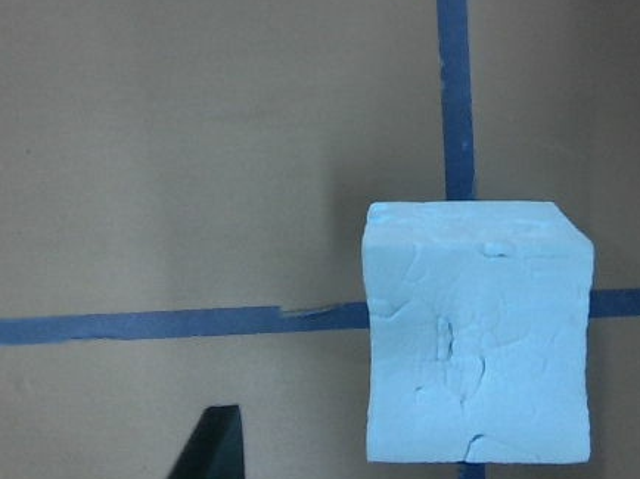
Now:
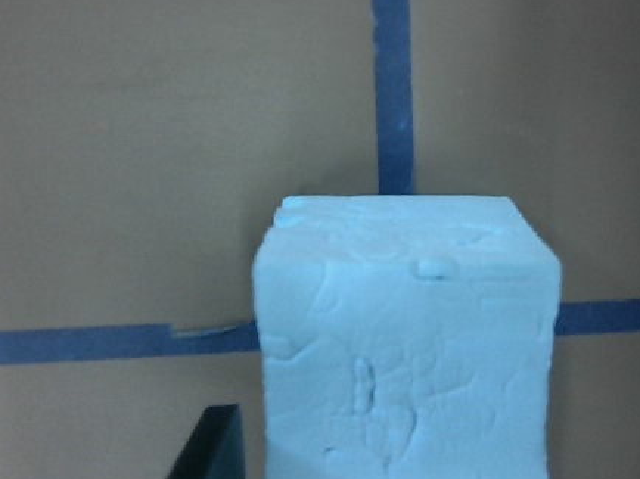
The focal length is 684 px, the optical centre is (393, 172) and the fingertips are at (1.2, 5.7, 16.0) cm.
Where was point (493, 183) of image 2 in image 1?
[539, 191]
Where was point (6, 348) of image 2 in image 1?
[159, 325]
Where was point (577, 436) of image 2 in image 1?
[615, 403]
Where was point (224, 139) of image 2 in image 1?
[323, 158]
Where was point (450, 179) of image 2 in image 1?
[504, 188]
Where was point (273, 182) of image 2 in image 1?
[361, 191]
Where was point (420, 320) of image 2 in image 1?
[487, 288]
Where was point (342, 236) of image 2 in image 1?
[424, 228]
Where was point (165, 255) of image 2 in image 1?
[277, 250]
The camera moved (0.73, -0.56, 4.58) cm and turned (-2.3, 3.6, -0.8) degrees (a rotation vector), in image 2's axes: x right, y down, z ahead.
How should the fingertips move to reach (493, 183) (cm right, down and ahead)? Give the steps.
Same point in image 1: (539, 191)
Lens distortion: small
With the camera's turn undone = (539, 191) rotated by (2.3, -3.6, 0.8) degrees = (494, 165)
Shift in y = 165 − 183 = -18 px
Pixels from centre = 165 − 172 = -7 px
Depth = (focal length × move down − pixels from centre × move ahead) ÷ shift = (684 × (-0.56) − (-7) × 4.58) ÷ (-18) = (-383.04 − (-32.06)) ÷ (-18) = -350.98 ÷ (-18) = 19.5 cm
Right of the camera = (x − centre x) × depth ÷ focal length = (493 − 393) × 19.5 ÷ 684 = 2.9 cm
Down from the camera = (y − centre y) × depth ÷ focal length = (183 − 172) × 19.5 ÷ 684 = 0.3 cm
Offset = (right, down, depth) − fingertips = (2.9, 0.3, 19.5) − (1.2, 5.7, 16.0) = (1.7, -5.4, 3.5) cm
If I closed now, would that point be between the fingertips? no
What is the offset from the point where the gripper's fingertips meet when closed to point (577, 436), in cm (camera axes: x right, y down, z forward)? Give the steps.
Same point in image 1: (615, 403)
Lens distortion: small
With the camera's turn undone = (615, 403) rotated by (2.3, -3.6, 0.8) degrees = (563, 372)
Shift in y = 372 − 436 = -64 px
Pixels from centre = 372 − 172 = 200 px
Depth = (focal length × move down − pixels from centre × move ahead) ÷ shift = (684 × (-0.56) − 200 × 4.58) ÷ (-64) = (-383.04 − 916) ÷ (-64) = -1299.04 ÷ (-64) = 20.3 cm
Right of the camera = (x − centre x) × depth ÷ focal length = (577 − 393) × 20.3 ÷ 684 = 5.5 cm
Down from the camera = (y − centre y) × depth ÷ focal length = (436 − 172) × 20.3 ÷ 684 = 7.8 cm
Offset = (right, down, depth) − fingertips = (5.5, 7.8, 20.3) − (1.2, 5.7, 16.0) = (4.3, 2.1, 4.3) cm
If I closed now, would that point be between the fingertips? no
